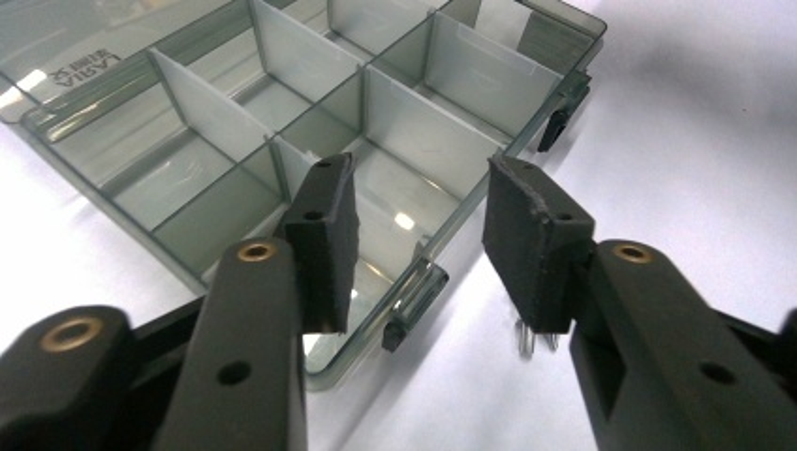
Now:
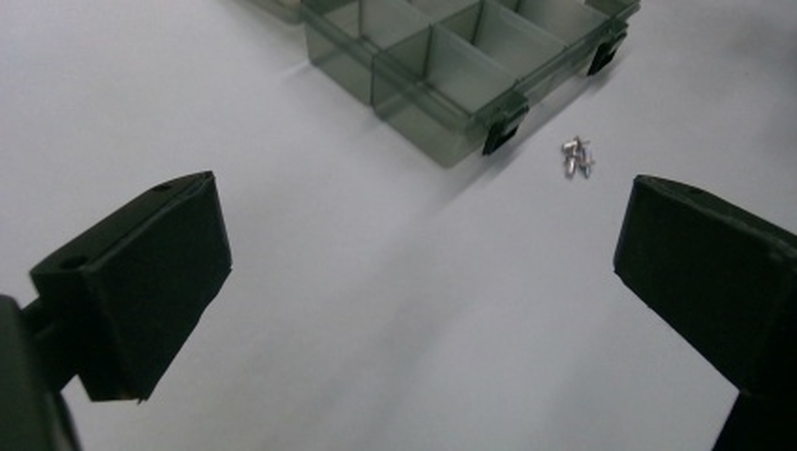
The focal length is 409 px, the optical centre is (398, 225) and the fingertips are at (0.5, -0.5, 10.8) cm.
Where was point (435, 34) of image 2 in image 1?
[278, 153]
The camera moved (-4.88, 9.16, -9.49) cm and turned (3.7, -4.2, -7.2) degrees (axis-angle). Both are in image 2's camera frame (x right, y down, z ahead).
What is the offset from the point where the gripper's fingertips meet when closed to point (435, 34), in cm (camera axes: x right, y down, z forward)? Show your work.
Match in image 1: (278, 153)
Lens distortion: small
With the camera's turn undone = (278, 153) rotated by (-3.7, 4.2, 7.2) degrees = (319, 169)
Disparity in y = 169 − 34 = 135 px
Pixels from centre = 169 − 225 = -56 px
Depth = (focal length × move down − pixels from centre × move ahead) ÷ disparity = (409 × 9.16 − (-56) × (-9.49)) ÷ 135 = (3746.44 − 531.44) ÷ 135 = 3215 ÷ 135 = 23.8 cm
Right of the camera = (x − centre x) × depth ÷ focal length = (435 − 398) × 23.8 ÷ 409 = 2.2 cm
Down from the camera = (y − centre y) × depth ÷ focal length = (34 − 225) × 23.8 ÷ 409 = -11.1 cm
From the fingertips = (right, down, depth) − fingertips = (2.2, -11.1, 23.8) − (0.5, -0.5, 10.8) = (1.7, -10.6, 13.0) cm
Would closing now pinch that exact spot? no
